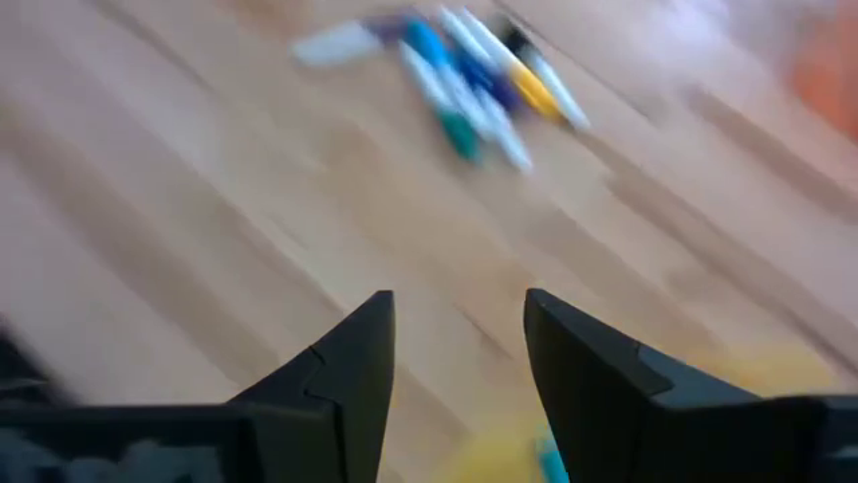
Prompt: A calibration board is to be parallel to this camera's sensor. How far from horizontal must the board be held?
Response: About 11°.

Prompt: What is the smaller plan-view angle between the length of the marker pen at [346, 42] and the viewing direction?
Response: About 68°.

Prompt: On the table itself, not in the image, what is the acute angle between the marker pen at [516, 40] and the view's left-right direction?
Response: About 54°.

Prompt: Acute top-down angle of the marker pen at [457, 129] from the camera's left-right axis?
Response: About 61°.

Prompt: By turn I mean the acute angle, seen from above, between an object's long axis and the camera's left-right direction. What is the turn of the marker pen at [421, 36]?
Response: About 57°.

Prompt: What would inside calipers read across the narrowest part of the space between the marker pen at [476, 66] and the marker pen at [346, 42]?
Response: About 1.6 centimeters.

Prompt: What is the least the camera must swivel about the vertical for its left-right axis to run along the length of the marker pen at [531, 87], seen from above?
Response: About 48°.

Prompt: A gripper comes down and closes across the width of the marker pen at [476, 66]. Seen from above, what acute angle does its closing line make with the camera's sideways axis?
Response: About 38°.

